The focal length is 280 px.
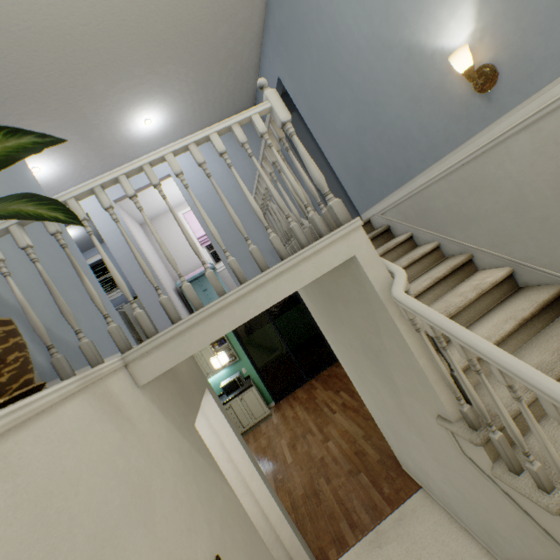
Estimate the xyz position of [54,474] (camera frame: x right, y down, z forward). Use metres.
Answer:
(-0.54, 0.46, 0.67)

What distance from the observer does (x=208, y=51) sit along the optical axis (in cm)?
312

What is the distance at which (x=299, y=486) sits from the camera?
3834 millimetres

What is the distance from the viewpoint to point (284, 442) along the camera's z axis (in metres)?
5.05

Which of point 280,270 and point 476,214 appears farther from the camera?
point 476,214

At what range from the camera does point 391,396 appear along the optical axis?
2240 millimetres

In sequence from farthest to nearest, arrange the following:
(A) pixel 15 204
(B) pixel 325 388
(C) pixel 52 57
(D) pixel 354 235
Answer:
1. (B) pixel 325 388
2. (C) pixel 52 57
3. (D) pixel 354 235
4. (A) pixel 15 204

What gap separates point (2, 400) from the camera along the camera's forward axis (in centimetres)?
70

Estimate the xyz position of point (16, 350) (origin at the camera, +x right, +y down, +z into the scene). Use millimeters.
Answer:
(-735, 196, 780)

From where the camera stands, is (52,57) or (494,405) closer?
(494,405)

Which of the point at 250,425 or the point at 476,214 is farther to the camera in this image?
the point at 250,425

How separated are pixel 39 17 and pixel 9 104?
863 mm

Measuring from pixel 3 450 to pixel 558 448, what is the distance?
6.79ft

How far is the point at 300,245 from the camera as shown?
153 centimetres

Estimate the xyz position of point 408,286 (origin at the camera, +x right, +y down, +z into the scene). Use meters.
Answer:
(0.72, 0.04, 1.58)

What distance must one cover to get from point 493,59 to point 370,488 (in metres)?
3.97

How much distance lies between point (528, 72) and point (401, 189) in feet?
4.09

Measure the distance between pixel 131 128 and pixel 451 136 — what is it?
3.56m

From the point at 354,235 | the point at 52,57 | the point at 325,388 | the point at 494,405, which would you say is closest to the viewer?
the point at 494,405

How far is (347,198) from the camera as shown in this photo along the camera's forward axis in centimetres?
463

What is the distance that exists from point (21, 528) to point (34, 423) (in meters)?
0.22

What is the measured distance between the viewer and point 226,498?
1525 millimetres

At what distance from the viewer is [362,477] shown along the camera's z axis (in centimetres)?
341
